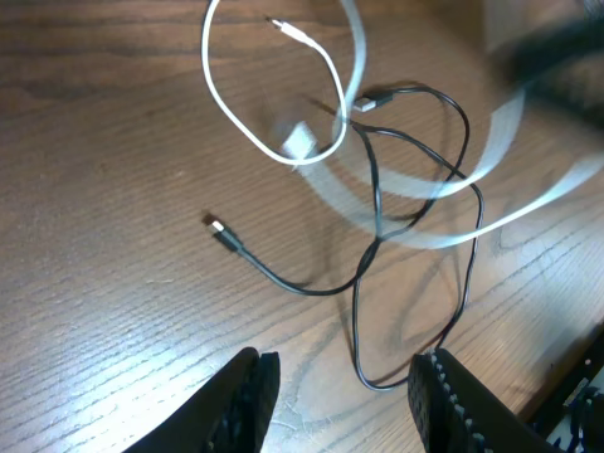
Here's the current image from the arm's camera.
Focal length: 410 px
The camera is separated from the spot at [55, 67] by 21.5 centimeters.
The camera is separated from the spot at [297, 175] by 27.2 centimeters.
The camera is separated from the spot at [496, 155] by 36.2 centimeters.
The camera is separated from the spot at [230, 69] by 25.4 centimeters.
The camera is separated from the spot at [383, 59] by 30.5 centimeters.
The camera is separated from the spot at [341, 360] by 28.4 centimeters.
